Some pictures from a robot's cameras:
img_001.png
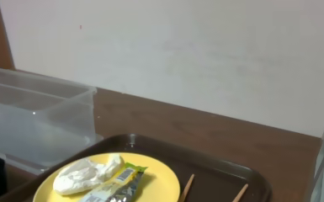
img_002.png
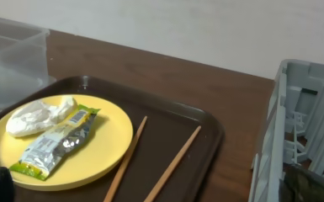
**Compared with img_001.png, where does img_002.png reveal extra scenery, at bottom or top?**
bottom

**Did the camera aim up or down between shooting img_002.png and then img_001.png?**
up

